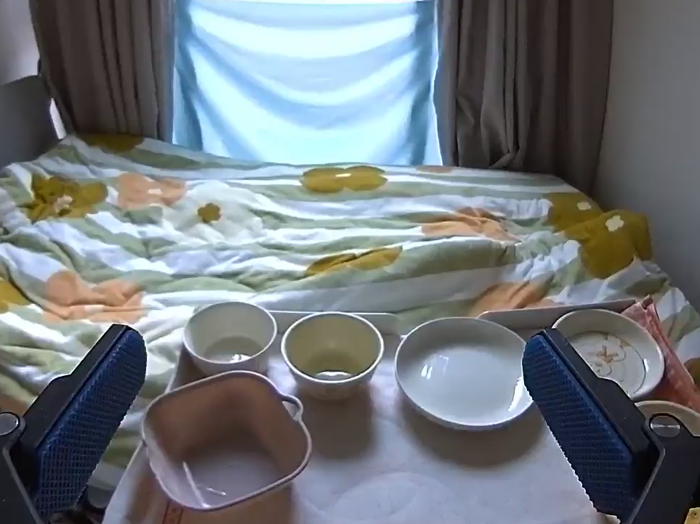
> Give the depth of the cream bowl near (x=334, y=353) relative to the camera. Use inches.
21.2 inches
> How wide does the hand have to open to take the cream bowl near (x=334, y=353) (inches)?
4.6 inches
